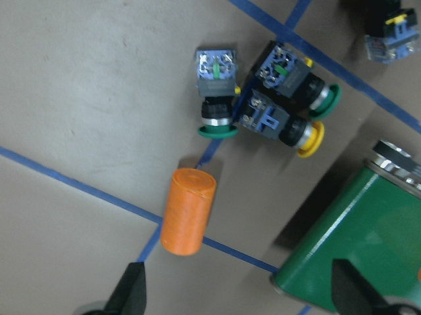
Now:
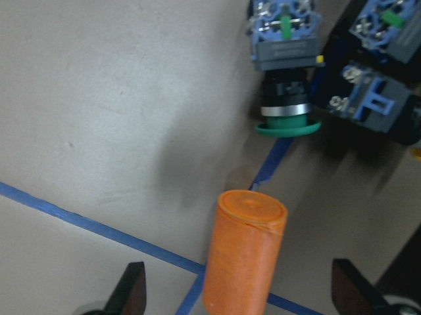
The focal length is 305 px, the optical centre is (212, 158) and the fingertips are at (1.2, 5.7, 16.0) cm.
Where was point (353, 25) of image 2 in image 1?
[257, 72]
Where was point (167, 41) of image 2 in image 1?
[142, 67]
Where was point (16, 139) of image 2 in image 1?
[33, 126]
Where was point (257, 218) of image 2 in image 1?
[195, 187]
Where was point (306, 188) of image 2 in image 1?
[233, 168]
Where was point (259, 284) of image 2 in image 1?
[196, 229]
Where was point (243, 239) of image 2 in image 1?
[185, 200]
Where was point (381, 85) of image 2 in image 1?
[272, 111]
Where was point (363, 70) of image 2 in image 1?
[261, 101]
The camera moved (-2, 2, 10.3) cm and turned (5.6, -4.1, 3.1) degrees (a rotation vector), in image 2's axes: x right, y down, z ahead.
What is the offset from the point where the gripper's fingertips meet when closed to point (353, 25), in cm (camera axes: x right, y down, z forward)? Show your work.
Match in image 1: (257, 72)
Lens distortion: small
With the camera's turn undone = (257, 72) rotated by (-5.6, 4.1, -3.1) degrees = (274, 100)
Shift in x = 274 − 353 = -79 px
Pixels from centre = 274 − 212 = 62 px
Depth = (focal length × move right − pixels from centre × move ahead) / shift = (305 × (-2) − 62 × 10.3) / (-79) = (-610 − 638.6) / (-79) = -1248.6 / (-79) = 15.8 cm
Right of the camera = (x − centre x) × depth / focal length = (353 − 212) × 15.8 / 305 = 7.3 cm
Down from the camera = (y − centre y) × depth / focal length = (25 − 158) × 15.8 / 305 = -6.9 cm
From the fingertips = (right, down, depth) − fingertips = (7.3, -6.9, 15.8) − (1.2, 5.7, 16.0) = (6.1, -12.6, -0.2) cm
Is that point where the fingertips would close? no
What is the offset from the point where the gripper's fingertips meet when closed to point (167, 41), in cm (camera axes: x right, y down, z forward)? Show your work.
Match in image 1: (142, 67)
Lens distortion: small
With the camera's turn undone = (142, 67) rotated by (-5.6, 4.1, -3.1) degrees = (162, 103)
Shift in y = 103 − 41 = 62 px
Pixels from centre = 103 − 158 = -55 px
Depth = (focal length × move down − pixels from centre × move ahead) / shift = (305 × 2 − (-55) × 10.3) / 62 = (610 − (-566.5)) / 62 = 1176.5 / 62 = 19.0 cm
Right of the camera = (x − centre x) × depth / focal length = (167 − 212) × 19.0 / 305 = -2.8 cm
Down from the camera = (y − centre y) × depth / focal length = (41 − 158) × 19.0 / 305 = -7.3 cm
From the fingertips = (right, down, depth) − fingertips = (-2.8, -7.3, 19.0) − (1.2, 5.7, 16.0) = (-4.0, -13.0, 3.0) cm
Is that point where the fingertips would close? no
